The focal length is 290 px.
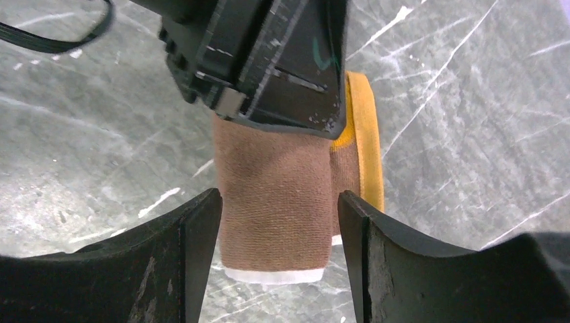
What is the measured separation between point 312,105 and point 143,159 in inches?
4.63

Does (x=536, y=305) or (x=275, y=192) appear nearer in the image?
(x=536, y=305)

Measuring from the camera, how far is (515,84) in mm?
274

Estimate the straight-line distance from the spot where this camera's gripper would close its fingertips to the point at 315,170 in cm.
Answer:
2.8

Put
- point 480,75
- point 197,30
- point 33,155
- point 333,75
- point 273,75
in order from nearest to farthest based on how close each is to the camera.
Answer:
point 197,30 → point 273,75 → point 333,75 → point 33,155 → point 480,75

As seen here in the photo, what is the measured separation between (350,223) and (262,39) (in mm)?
76

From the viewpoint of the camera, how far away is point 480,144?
10.40 inches

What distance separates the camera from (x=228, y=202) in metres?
0.158

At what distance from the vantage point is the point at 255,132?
0.156 meters

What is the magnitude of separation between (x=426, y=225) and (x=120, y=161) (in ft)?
0.790

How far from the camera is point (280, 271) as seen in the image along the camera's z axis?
0.154m

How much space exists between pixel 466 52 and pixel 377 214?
0.744 ft

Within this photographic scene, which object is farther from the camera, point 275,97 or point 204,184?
point 204,184

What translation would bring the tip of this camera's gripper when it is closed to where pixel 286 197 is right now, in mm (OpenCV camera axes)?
(4, 1, 7)

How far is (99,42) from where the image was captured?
0.584 ft

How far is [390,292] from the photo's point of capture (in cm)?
7.1

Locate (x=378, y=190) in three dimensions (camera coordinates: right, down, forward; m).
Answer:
(0.060, 0.020, 0.198)

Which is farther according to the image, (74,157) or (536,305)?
(74,157)

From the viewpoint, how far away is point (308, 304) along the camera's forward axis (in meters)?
0.222

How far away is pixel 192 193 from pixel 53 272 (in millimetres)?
153

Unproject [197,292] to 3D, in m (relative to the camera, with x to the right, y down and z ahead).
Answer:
(-0.036, 0.052, 0.113)

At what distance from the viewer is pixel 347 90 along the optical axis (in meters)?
0.206

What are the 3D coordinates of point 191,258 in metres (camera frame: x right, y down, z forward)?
(-0.036, 0.035, 0.105)

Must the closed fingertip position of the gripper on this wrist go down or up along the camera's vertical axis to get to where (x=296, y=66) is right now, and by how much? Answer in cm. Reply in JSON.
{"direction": "up", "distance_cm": 5.8}

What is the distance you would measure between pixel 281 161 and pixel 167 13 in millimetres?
86

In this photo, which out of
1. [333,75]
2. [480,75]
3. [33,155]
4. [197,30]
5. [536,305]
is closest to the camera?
[536,305]

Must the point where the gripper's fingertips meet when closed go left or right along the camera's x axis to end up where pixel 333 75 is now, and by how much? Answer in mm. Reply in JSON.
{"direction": "right", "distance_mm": 27}
